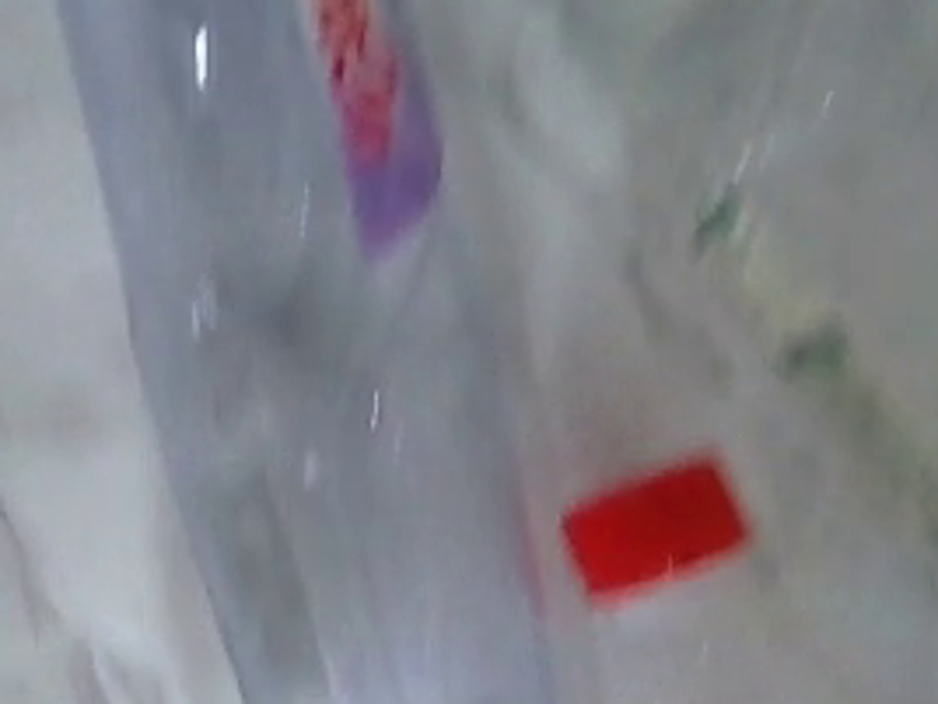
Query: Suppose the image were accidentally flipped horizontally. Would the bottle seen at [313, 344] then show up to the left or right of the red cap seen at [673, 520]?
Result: right
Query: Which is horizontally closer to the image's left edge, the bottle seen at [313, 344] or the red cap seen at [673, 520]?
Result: the bottle
